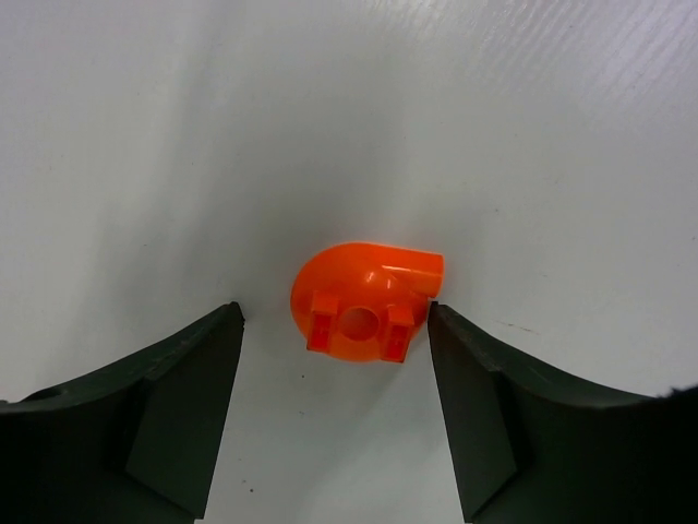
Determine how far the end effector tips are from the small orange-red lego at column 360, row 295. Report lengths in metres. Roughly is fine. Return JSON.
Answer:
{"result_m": 0.02}
